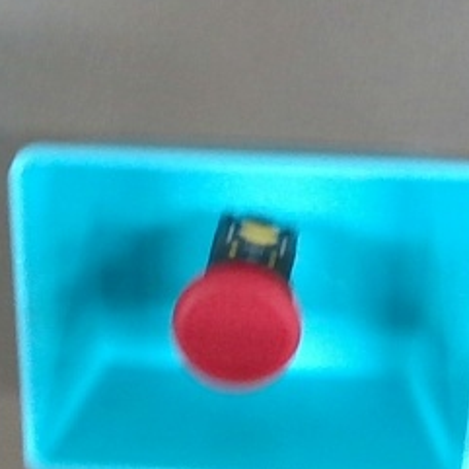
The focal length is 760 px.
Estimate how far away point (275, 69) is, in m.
0.276
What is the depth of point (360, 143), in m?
0.281
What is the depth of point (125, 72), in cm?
27.8
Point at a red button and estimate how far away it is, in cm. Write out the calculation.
Position in the image: (234, 318)
Opposite edges: (174, 324), (300, 324)
Size in pixels = 300 - 174 = 126 px
Real size ~ 3.7 cm
Distance from the camera = focal length * real size / size in pixels = 760 * 3.7 / 126 = 22.3 cm
